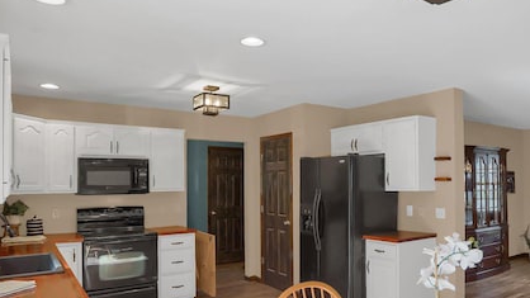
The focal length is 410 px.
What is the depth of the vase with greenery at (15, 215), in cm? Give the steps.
Edges: (15, 199), (15, 228)
Actual size ≈ 30.1 cm
Apparent size = 228 - 199 = 29 px
Depth = focal length * actual size / apparent size = 410 * 30.1 / 29 = 425.6 cm
